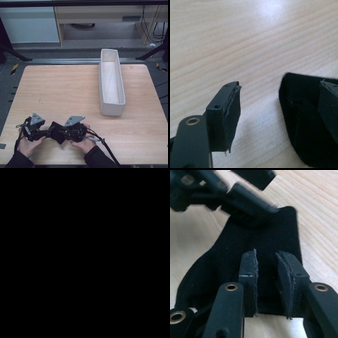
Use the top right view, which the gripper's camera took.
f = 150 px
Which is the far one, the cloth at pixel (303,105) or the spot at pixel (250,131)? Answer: the spot at pixel (250,131)
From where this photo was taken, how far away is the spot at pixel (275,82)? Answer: 15.4 cm
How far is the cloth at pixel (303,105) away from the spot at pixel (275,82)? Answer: 5.8 cm
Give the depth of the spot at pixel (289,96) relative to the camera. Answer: 10.4 cm
